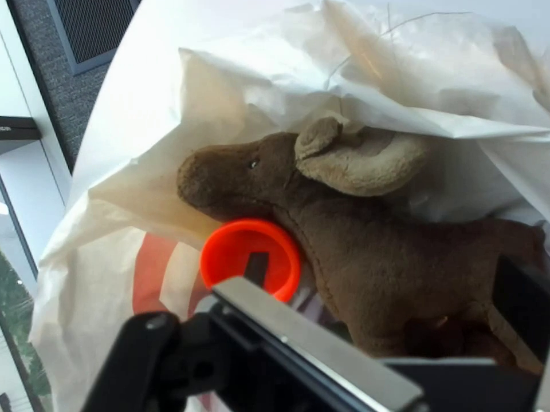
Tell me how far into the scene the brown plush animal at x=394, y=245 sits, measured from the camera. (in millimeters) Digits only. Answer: 188
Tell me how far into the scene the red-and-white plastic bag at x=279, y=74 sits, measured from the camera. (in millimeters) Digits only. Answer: 179
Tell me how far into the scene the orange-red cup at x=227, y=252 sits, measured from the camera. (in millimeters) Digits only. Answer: 212
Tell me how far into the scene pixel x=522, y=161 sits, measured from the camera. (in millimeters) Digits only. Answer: 160
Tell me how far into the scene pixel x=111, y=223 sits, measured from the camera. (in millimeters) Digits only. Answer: 223
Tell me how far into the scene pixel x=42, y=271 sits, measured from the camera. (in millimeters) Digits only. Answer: 238
